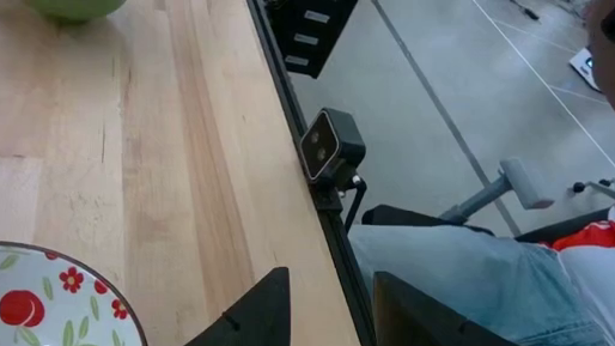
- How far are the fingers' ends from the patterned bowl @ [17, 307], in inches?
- 5.8 in.
